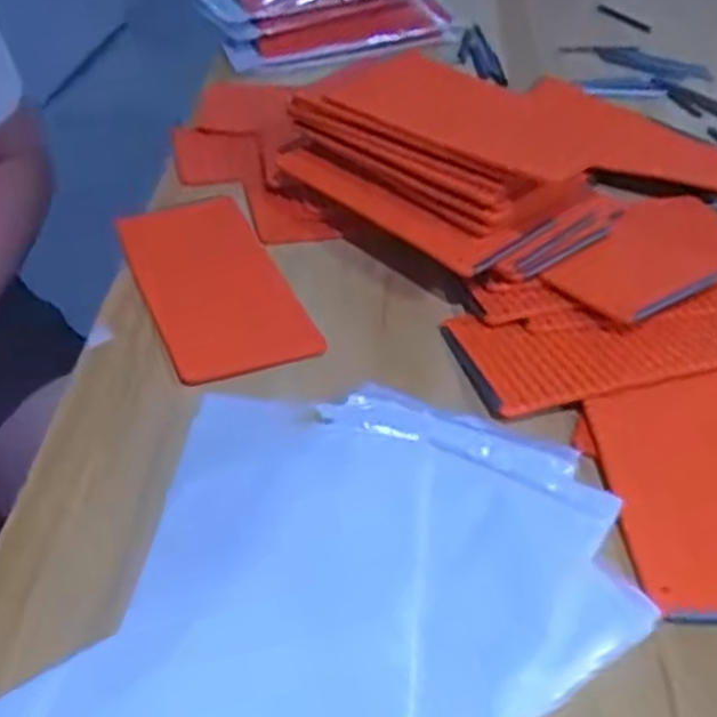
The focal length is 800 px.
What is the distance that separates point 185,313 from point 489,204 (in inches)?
8.60

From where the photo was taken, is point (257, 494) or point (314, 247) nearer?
point (257, 494)

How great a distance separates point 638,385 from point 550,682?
0.211 meters

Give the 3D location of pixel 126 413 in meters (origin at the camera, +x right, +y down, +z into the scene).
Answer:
(-0.138, 0.033, 0.462)

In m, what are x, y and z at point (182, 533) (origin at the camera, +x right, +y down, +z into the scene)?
(-0.090, 0.090, 0.399)

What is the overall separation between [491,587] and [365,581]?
56 millimetres

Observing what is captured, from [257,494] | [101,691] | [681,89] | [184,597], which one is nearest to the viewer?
[101,691]

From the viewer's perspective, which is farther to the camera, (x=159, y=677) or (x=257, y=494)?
(x=257, y=494)

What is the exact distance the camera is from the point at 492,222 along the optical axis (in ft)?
1.859

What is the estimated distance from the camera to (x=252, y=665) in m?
0.344

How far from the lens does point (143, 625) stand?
0.359m

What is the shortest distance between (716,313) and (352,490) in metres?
0.285

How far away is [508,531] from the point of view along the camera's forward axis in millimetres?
397

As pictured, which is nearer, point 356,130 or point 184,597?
point 184,597

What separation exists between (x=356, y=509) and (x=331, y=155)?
0.325 meters

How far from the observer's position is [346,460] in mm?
424

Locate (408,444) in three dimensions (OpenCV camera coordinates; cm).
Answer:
(2.4, 4.6, 42.9)

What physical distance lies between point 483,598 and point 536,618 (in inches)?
0.92

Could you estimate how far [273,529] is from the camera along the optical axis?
39.7 centimetres

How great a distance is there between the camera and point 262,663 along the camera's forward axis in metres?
0.344

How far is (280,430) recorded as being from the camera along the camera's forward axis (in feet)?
1.440

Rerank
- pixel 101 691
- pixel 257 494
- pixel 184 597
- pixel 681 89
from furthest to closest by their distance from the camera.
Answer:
pixel 681 89
pixel 257 494
pixel 184 597
pixel 101 691

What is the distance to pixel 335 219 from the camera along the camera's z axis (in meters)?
0.619
